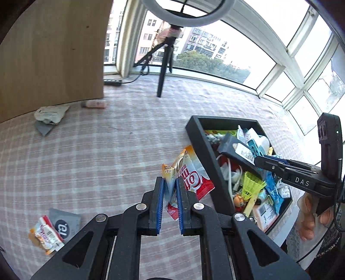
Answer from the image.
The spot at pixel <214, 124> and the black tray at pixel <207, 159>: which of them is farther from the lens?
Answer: spot at pixel <214, 124>
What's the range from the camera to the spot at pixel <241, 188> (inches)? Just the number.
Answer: 11.2
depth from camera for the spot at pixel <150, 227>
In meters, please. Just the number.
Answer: 0.063
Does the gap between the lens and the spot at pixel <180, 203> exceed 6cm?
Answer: Yes
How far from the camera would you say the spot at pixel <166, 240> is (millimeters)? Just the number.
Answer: 231
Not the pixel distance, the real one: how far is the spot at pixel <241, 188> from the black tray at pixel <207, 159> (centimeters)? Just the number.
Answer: 11.9
